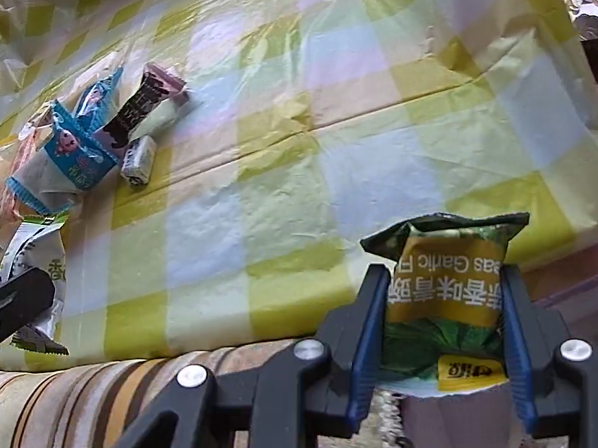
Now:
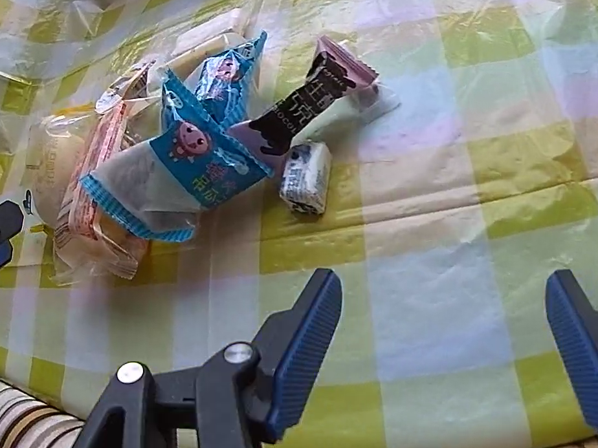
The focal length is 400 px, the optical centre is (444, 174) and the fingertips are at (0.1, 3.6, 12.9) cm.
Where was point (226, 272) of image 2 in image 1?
[93, 234]
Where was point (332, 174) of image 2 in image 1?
[155, 156]
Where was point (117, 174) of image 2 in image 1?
[27, 173]
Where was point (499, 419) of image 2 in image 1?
[231, 307]
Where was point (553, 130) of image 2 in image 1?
[295, 99]
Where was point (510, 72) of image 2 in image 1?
[279, 64]
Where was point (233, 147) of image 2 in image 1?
[93, 145]
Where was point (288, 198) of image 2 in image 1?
[125, 174]
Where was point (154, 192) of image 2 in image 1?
[47, 180]
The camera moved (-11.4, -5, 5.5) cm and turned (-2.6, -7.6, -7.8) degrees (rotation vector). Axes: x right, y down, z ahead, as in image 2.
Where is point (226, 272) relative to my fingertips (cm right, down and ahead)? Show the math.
Same point in image 1: (93, 234)
Lens distortion: too large to triangulate
Depth by eye ≈ 17.7 cm
Right of the camera ≈ -11.1 cm
Down from the camera ≈ 5.0 cm
Offset = (right, down, depth) − fingertips = (-11.1, 5.0, 17.7) − (0.1, 3.6, 12.9) = (-11.2, 1.4, 4.8) cm
Between the fingers? no
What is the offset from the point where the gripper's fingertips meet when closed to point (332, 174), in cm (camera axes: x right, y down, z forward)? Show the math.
Same point in image 1: (155, 156)
Lens distortion: too large to triangulate
Depth by eye ≈ 20.3 cm
Right of the camera ≈ -5.9 cm
Down from the camera ≈ 0.0 cm
Offset = (right, down, depth) − fingertips = (-5.9, 0.0, 20.3) − (0.1, 3.6, 12.9) = (-6.0, -3.6, 7.4) cm
Between the fingers? no
